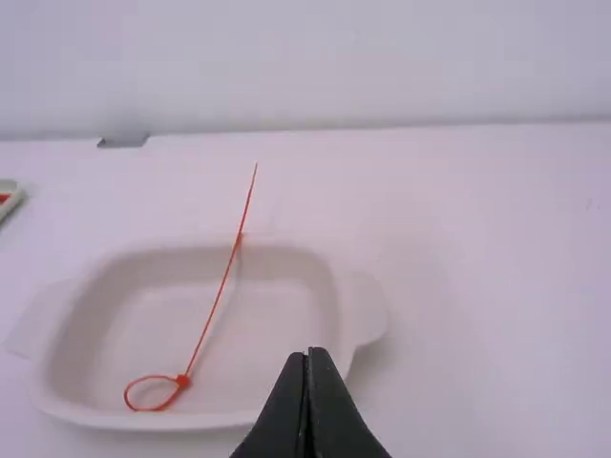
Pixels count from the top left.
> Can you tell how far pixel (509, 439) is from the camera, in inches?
About 8.7 inches.
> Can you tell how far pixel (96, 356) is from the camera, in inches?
About 10.3 inches.
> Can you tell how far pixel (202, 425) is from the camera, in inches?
About 7.7 inches.
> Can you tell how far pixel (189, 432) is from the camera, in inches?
About 8.8 inches.
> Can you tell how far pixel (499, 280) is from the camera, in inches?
About 12.4 inches.
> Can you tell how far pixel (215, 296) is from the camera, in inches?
About 12.0 inches.
